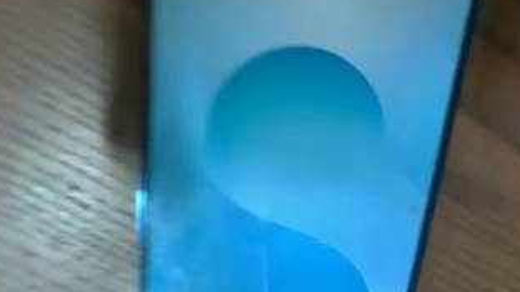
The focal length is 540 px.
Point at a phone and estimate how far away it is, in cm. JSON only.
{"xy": [310, 14], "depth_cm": 12.2}
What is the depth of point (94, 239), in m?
0.153
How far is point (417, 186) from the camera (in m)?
0.136
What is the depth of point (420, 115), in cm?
13.0
